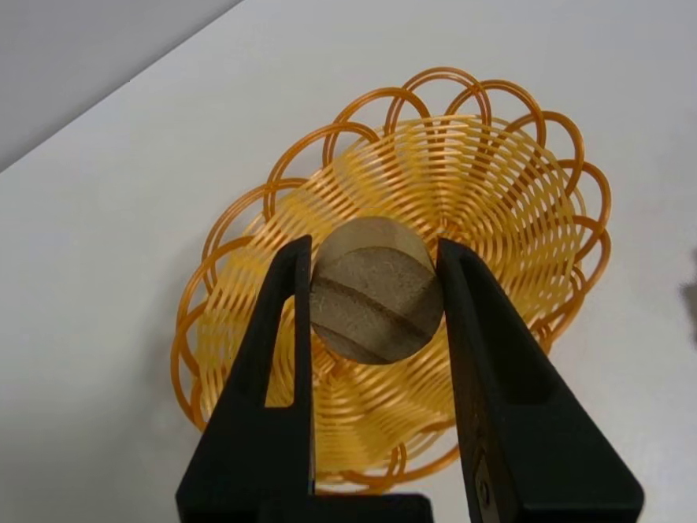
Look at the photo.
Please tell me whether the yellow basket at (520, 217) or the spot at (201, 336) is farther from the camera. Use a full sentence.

In this photo, of the yellow basket at (520, 217) and the spot at (201, 336), the more distant one is the yellow basket at (520, 217).

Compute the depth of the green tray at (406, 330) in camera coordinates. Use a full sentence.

I can't tell, because I don't see any green tray.

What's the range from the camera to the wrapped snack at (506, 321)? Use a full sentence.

I'd need a view that shows the wrapped snack, and this one doesn't.

